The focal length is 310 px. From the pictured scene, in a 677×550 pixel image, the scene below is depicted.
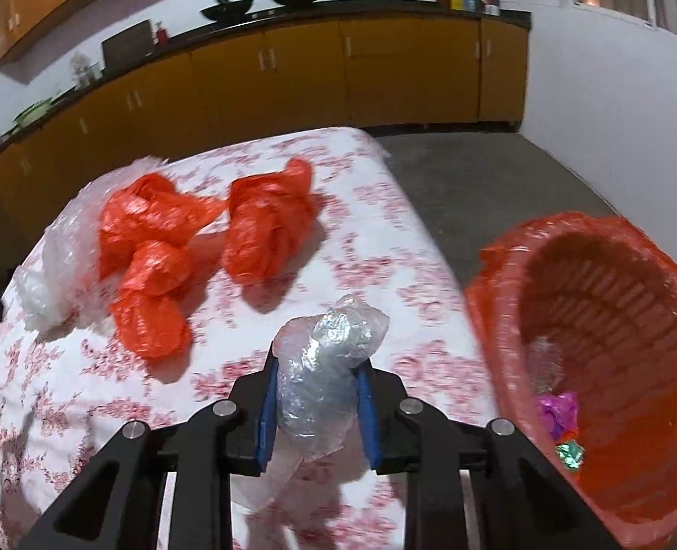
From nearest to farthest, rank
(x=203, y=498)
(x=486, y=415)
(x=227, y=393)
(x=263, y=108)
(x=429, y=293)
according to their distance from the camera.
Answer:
(x=203, y=498), (x=486, y=415), (x=227, y=393), (x=429, y=293), (x=263, y=108)

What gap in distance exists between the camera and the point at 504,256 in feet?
0.673

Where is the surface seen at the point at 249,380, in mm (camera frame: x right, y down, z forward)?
(-28, 34, 90)

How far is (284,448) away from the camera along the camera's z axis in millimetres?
96

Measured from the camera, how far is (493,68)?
1315 millimetres

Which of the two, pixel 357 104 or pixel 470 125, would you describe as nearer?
pixel 357 104

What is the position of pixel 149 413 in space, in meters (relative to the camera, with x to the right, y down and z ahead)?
(-0.109, 0.082, 0.141)

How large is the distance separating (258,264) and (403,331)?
0.308ft

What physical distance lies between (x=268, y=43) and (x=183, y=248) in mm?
1475

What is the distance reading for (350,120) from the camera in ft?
4.976

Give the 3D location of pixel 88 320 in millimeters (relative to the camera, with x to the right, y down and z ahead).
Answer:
(-212, 39, 195)

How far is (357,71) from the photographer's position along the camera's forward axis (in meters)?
1.320

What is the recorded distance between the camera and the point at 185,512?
3.9 centimetres

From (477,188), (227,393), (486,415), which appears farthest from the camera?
(477,188)

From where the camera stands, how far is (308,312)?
0.187 metres

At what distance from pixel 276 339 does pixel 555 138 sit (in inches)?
77.77

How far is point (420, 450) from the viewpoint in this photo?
6.2 centimetres

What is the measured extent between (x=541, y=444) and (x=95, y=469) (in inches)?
6.70

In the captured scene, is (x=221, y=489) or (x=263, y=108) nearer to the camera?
(x=221, y=489)

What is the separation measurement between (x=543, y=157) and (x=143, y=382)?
197.6 centimetres

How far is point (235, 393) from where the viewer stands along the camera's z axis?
0.084 meters

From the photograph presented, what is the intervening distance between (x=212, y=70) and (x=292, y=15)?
1.617 ft

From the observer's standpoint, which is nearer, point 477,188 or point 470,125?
point 477,188
